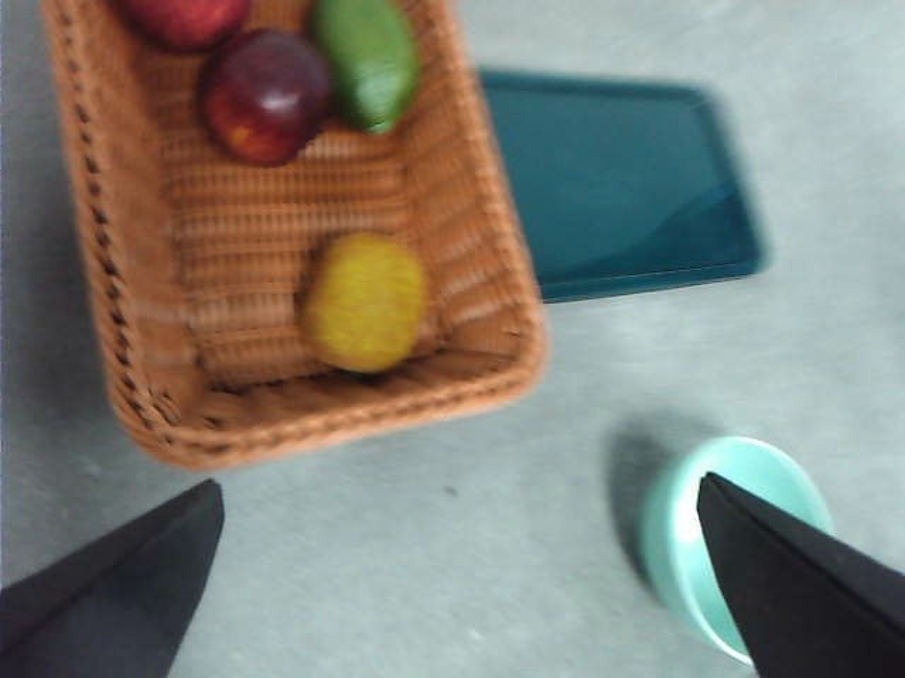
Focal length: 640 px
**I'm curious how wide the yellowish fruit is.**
about 6.1 centimetres

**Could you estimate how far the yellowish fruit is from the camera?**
about 29.9 centimetres

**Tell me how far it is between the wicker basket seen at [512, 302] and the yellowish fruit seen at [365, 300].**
about 7.7 centimetres

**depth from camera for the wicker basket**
about 32.9 centimetres

